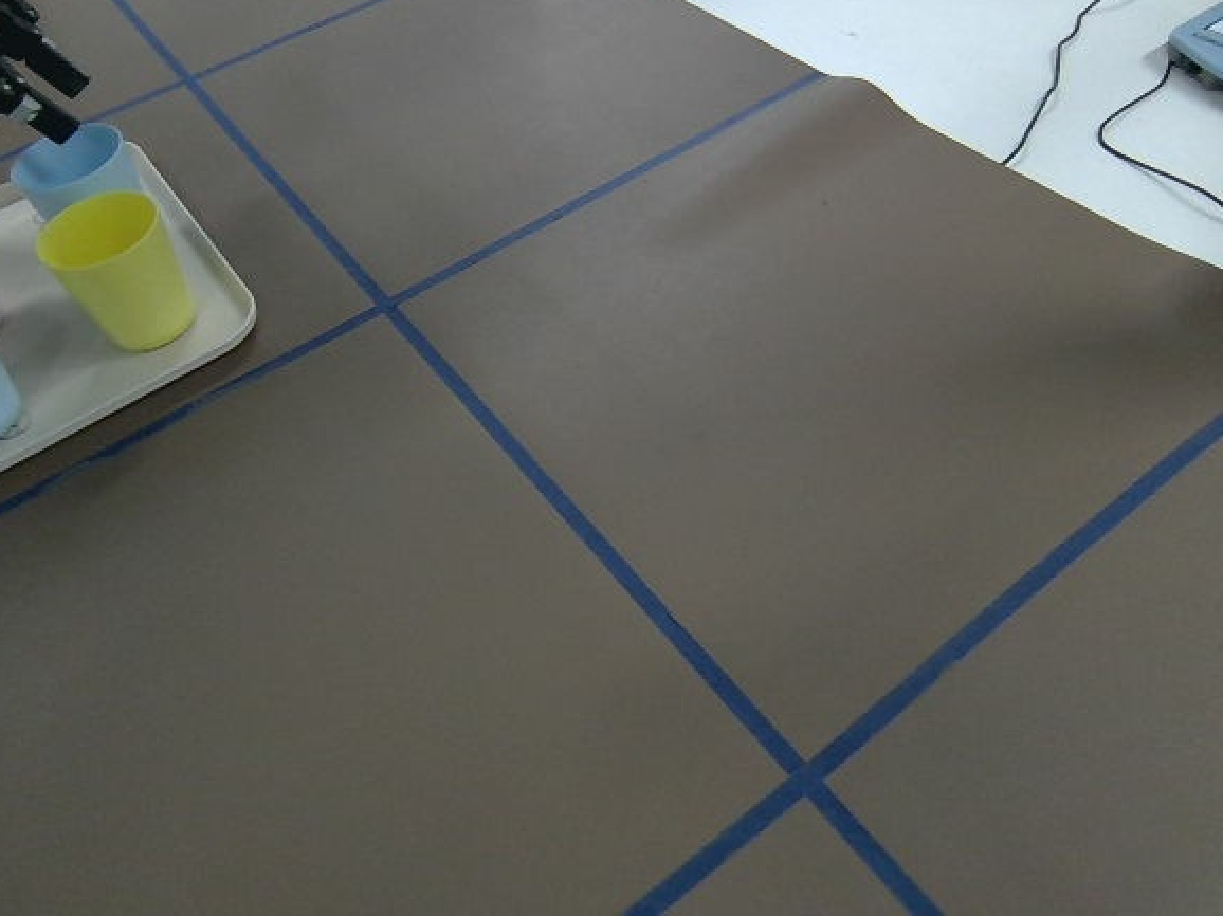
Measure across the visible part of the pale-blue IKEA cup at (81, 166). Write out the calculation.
Actual size ≈ 7.8 cm
Opposite edges: (18, 188), (130, 150)
Size in pixels = √((130 - 18)² + (188 - 150)²) = 118 px
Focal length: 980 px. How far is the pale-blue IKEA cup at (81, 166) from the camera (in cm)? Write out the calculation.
Depth = focal length × actual size / size in pixels = 980 × 7.8 / 118 = 64.8 cm
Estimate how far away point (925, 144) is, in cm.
70.2
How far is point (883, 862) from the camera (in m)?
0.397
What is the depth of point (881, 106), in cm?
73.8
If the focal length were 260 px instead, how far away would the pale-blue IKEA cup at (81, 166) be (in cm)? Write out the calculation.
Depth = focal length × actual size / size in pixels = 260 × 7.8 / 118 = 17.2 cm
